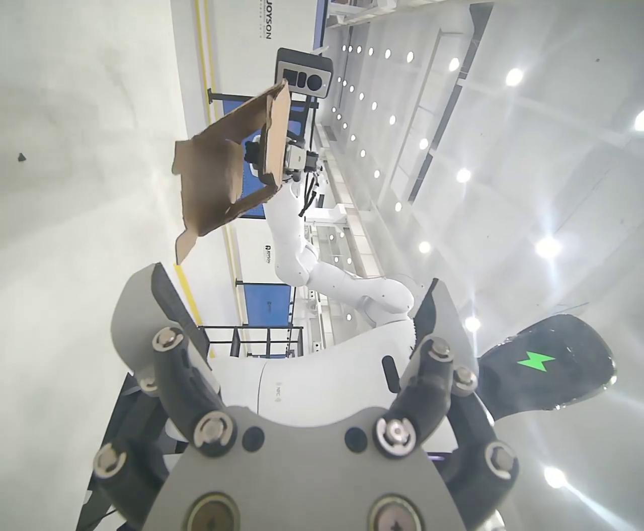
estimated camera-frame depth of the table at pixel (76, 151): 0.24 m
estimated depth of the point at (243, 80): 2.43 m
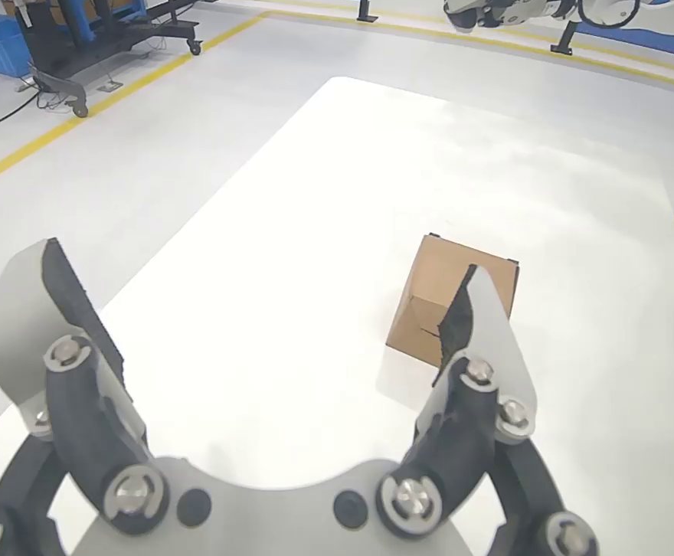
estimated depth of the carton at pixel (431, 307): 0.32 m
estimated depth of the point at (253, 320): 0.36 m
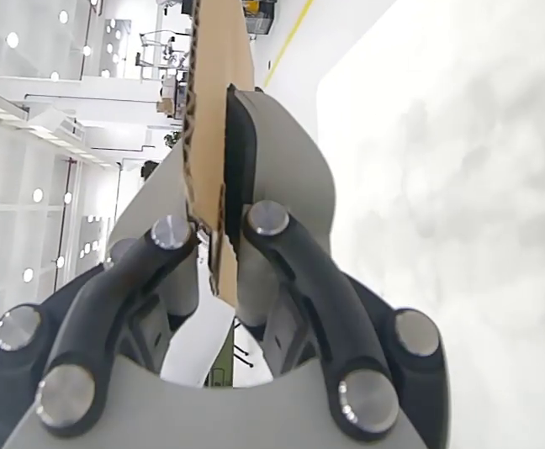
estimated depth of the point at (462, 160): 0.36 m
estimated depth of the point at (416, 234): 0.44 m
